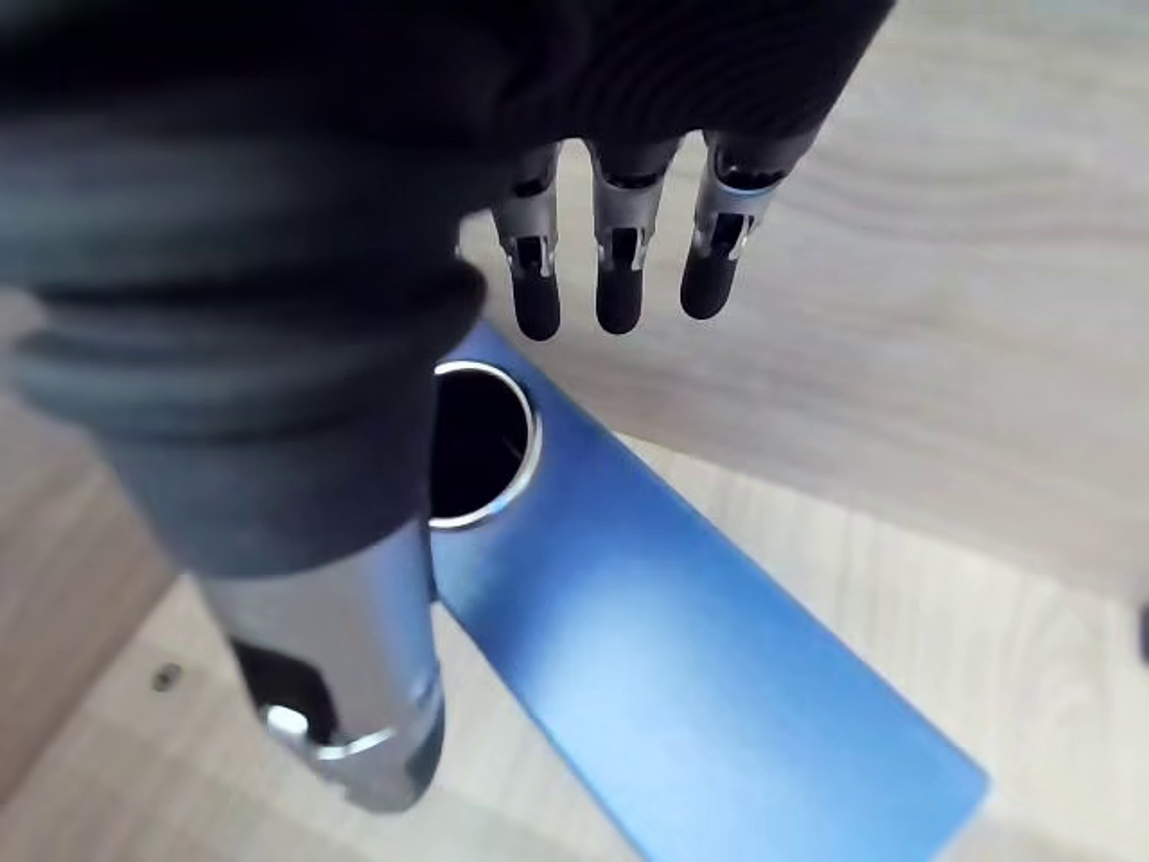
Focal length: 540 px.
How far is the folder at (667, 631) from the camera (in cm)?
12.4
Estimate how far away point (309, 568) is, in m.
0.068
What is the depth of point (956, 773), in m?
0.105
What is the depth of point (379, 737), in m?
0.095
